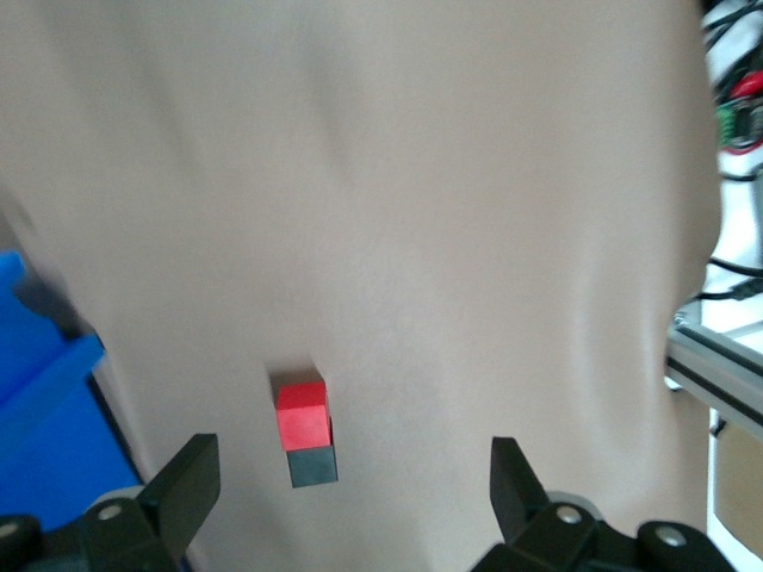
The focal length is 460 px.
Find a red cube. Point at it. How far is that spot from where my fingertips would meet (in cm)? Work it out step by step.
Where the fingertips would meet: pixel (356, 465), depth: about 16.4 cm
Red cube: pixel (303, 404), depth: about 33.3 cm
Ahead = object depth - fingertip depth = 33.3 - 16.4 = 16.9 cm
Right of the fingertips: about -4.9 cm
Down from the fingertips: about 1.9 cm
Distance = sqrt(ahead^2 + right^2 + down^2) = sqrt(16.9^2 + (-4.9)^2 + 1.9^2) = 17.7 cm
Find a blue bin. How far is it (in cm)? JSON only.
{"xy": [62, 458], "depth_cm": 34.2}
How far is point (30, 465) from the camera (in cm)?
33.6
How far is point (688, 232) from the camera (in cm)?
35.5
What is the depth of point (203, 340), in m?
0.330
